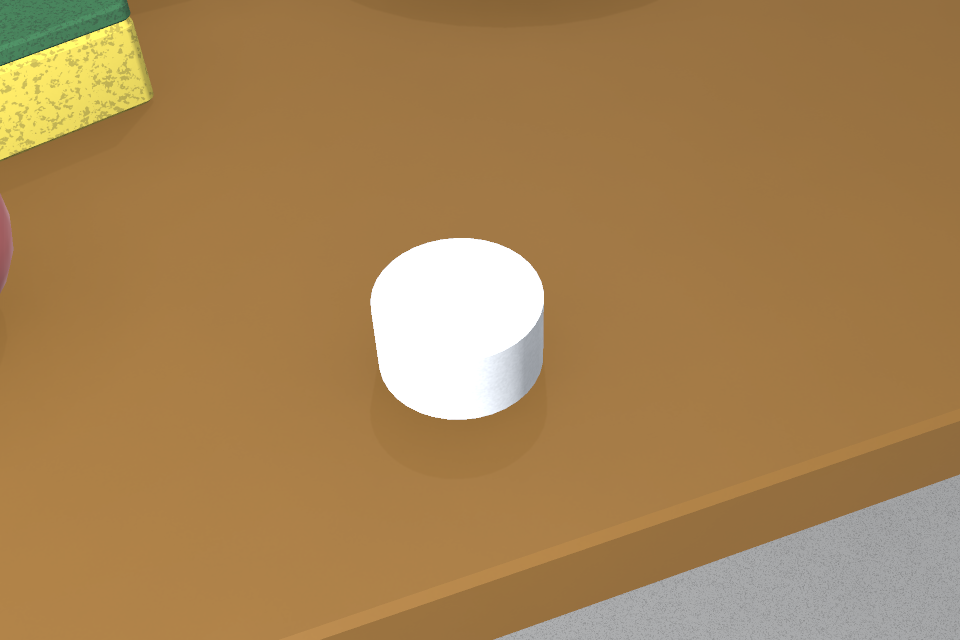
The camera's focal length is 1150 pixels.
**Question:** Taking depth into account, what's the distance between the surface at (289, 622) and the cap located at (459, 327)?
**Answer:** 3.0 inches

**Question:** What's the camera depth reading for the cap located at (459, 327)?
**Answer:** 10.5 inches

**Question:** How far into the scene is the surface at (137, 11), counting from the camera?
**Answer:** 16.1 inches

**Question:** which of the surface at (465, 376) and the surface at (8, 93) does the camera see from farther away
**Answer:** The surface at (8, 93)

